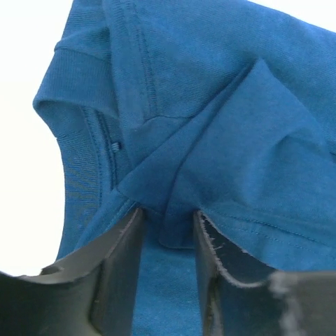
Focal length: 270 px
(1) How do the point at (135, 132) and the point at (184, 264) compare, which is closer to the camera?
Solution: the point at (135, 132)
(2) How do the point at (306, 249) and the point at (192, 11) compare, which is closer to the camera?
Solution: the point at (192, 11)
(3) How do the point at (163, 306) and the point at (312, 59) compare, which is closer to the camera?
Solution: the point at (312, 59)
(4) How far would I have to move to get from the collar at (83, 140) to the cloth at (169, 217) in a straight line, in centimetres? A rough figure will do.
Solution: 6 centimeters
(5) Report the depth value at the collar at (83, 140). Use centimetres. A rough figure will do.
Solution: 14 centimeters
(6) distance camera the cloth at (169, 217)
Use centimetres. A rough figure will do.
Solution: 14 centimeters
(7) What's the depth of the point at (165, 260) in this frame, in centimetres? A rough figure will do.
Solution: 16 centimeters
